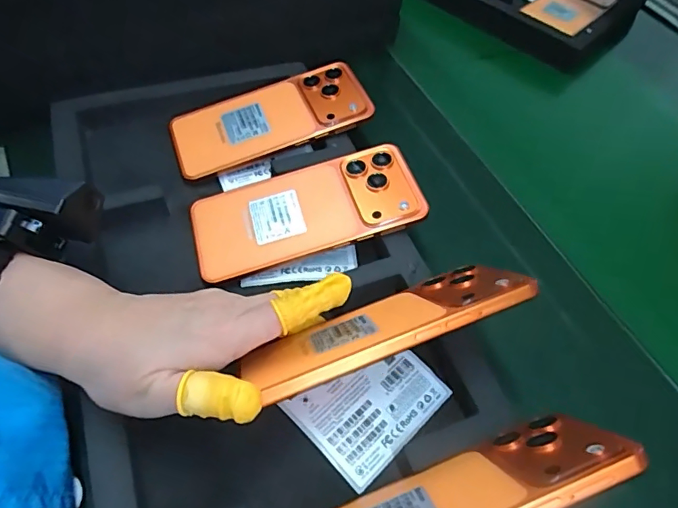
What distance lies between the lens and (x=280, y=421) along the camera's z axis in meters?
0.287

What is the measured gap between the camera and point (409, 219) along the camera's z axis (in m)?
0.346

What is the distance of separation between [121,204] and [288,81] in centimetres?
18.2

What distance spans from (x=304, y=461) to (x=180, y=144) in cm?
26.9

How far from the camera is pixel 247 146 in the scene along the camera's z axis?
399 millimetres

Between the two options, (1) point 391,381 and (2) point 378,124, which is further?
(2) point 378,124

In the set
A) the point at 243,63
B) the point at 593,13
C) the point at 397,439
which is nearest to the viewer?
the point at 397,439

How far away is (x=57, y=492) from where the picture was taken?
236 millimetres

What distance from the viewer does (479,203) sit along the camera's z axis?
0.419 metres

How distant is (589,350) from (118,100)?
42.1 cm

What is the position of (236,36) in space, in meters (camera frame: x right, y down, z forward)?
(-0.091, -0.192, 0.437)

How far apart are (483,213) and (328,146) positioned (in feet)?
0.459

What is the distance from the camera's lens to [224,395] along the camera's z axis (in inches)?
8.68

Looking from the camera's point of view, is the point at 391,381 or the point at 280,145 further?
the point at 280,145

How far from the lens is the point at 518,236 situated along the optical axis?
1.300 feet

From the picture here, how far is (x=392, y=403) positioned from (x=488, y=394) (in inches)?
2.23

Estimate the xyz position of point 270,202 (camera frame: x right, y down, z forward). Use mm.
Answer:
(-50, -38, 366)

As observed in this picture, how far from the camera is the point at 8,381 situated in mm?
229

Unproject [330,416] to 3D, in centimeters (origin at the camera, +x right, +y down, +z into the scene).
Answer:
(-0.5, 9.5, 28.9)

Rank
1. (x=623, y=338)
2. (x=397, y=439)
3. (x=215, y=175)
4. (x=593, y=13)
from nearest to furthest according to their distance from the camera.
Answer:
(x=397, y=439) < (x=623, y=338) < (x=215, y=175) < (x=593, y=13)

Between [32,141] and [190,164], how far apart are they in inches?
6.02

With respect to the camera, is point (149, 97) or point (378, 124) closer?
point (149, 97)

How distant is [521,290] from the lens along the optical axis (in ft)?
0.824
